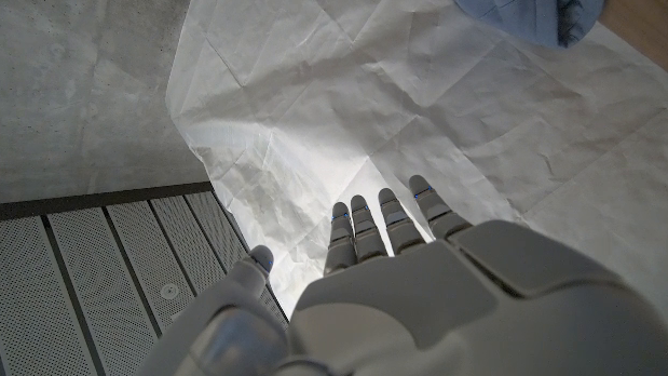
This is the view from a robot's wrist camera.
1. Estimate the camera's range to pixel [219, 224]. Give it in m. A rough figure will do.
About 1.53 metres
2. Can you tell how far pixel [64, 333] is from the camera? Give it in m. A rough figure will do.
About 0.83 metres
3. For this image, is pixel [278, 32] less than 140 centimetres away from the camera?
Yes
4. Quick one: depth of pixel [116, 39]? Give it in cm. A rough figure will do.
About 84 centimetres
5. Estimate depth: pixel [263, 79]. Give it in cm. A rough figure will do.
About 70 centimetres
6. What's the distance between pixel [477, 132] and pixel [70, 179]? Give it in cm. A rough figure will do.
About 157 centimetres
